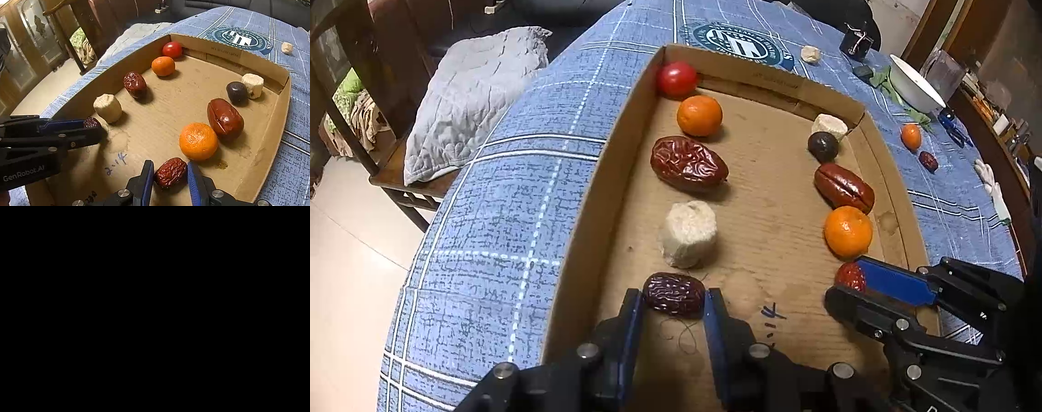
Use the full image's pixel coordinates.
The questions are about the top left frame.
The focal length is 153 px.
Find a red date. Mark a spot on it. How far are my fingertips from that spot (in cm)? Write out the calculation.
Where the fingertips would meet: at (169, 166), depth ≈ 12.9 cm
Red date: at (171, 175), depth ≈ 11.2 cm
Ahead = object depth − fingertip depth = 11.2 − 12.9 = -1.7 cm
Right of the fingertips ≈ 0.1 cm
Down from the fingertips ≈ 0.2 cm
Distance = √(ahead² + right² + down²) = √((-1.7)² + 0.1² + 0.2²) = 1.7 cm
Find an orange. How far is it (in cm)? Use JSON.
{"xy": [198, 141], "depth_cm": 11.5}
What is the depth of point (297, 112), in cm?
14.6
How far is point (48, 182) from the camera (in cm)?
13.2
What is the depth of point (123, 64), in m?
0.20
